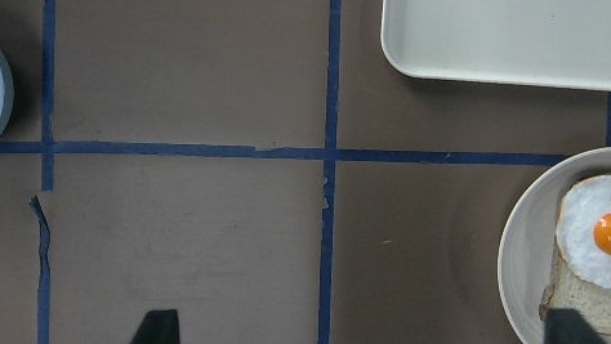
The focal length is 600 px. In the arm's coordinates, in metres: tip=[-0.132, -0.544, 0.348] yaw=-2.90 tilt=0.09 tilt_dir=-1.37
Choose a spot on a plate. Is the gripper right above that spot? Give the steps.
Plate: at (526, 249)
Spot straight below the gripper: (323, 169)
Offset right in the image: about 0.170 m
Offset up in the image: about -0.069 m
Image right, in the arm's axes = (cos(yaw), sin(yaw)) = (cos(-2.90), sin(-2.90)) = (-0.971, -0.239)
Image up, in the arm's axes = (-sin(yaw), cos(yaw)) = (0.239, -0.971)
Move = offset right * image right + offset up * image up = 0.170 * (-0.971, -0.239) + (-0.069) * (0.239, -0.971) = (-0.182, 0.026) m
Goal = tip + move = (-0.132, -0.544) + (-0.182, 0.026) = (-0.314, -0.518) m
Distance to move = sqrt((-0.182)^2 + 0.026^2) = 0.184 m
Lined up (within 0.02 m)? 0.184 >= 0.02, so no
